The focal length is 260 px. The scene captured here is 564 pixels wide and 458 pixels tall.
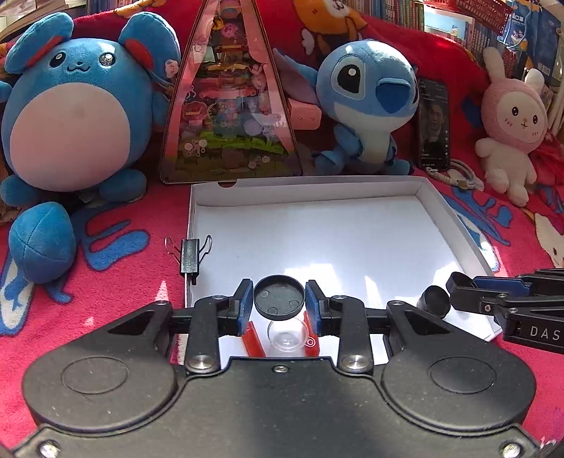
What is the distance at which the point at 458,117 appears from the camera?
407 millimetres

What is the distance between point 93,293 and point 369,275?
263 millimetres

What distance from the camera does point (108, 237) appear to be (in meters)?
0.237

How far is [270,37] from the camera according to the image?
292 millimetres

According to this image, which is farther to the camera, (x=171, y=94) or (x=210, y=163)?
(x=210, y=163)

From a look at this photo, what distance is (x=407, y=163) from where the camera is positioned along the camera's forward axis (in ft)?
1.160

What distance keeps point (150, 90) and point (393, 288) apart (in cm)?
33.2

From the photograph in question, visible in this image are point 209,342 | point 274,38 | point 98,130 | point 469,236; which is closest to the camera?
point 209,342

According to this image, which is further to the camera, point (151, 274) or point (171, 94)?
point (171, 94)

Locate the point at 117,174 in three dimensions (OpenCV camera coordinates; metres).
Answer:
(-0.191, -0.056, 0.263)

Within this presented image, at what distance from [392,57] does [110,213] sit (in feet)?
1.240

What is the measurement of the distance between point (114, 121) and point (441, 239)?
39.7cm

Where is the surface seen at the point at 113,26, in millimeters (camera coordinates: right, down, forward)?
(-198, -233, 197)

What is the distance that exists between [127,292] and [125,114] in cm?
17.5

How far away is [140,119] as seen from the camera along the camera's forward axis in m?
0.238

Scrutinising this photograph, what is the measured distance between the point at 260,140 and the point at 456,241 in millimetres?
270

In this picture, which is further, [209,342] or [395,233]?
[395,233]

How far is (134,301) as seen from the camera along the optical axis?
0.195 meters

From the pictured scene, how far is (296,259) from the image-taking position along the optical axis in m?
0.246

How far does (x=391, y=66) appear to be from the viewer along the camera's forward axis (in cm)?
24.2

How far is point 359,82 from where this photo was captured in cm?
25.6

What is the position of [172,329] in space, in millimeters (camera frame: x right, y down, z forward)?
(-42, 41, 89)

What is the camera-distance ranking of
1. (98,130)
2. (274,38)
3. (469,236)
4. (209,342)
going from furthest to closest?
(274,38), (469,236), (98,130), (209,342)
